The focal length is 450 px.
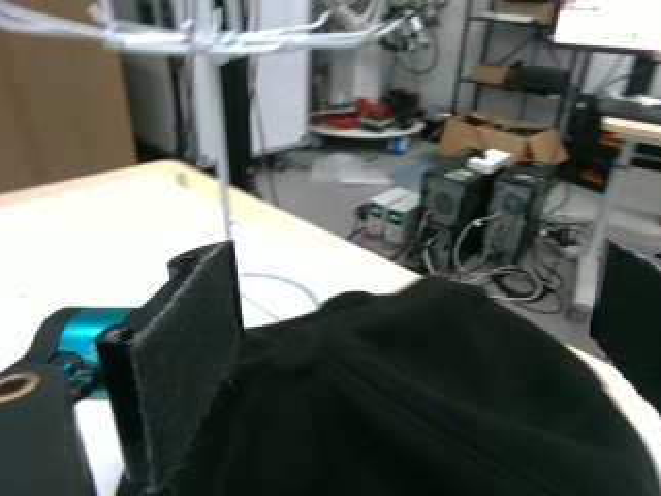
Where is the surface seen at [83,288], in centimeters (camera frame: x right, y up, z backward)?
(-20.6, -3.4, -39.5)

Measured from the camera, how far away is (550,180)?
1.676 metres

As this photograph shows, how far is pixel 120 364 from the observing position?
0.066 m

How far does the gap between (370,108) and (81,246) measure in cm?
273.2

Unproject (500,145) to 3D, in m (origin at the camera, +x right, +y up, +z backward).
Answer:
(0.952, 0.571, -2.429)

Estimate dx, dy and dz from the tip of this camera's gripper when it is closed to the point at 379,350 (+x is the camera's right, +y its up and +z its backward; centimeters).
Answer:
(0.0, -3.2, -5.7)

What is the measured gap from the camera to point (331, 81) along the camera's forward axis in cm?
312.1

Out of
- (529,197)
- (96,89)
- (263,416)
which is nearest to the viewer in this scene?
(263,416)

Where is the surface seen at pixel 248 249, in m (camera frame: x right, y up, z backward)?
(-0.081, -0.001, -0.462)

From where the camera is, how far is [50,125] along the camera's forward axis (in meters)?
1.721

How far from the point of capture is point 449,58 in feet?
10.345

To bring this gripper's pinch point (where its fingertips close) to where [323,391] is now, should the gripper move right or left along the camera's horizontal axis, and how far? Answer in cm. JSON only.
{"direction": "left", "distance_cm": 2.1}

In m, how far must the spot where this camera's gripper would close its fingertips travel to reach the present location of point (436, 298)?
0.107

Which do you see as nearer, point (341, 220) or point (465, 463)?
point (465, 463)

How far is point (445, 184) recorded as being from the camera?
1.543m

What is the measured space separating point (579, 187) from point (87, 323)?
2.937 m

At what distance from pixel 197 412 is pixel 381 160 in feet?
9.383

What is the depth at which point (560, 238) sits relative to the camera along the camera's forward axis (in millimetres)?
1872

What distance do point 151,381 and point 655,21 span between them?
1698 millimetres

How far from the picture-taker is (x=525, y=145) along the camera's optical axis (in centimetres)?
231.9

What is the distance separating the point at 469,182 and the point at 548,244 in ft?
2.008

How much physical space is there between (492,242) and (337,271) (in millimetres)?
1408

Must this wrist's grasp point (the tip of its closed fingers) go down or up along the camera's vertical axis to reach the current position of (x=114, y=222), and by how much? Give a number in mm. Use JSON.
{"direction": "up", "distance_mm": 34}

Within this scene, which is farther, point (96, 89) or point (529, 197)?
point (96, 89)

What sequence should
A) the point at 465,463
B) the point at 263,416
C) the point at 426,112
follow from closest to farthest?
the point at 465,463 → the point at 263,416 → the point at 426,112

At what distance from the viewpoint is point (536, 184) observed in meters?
1.570
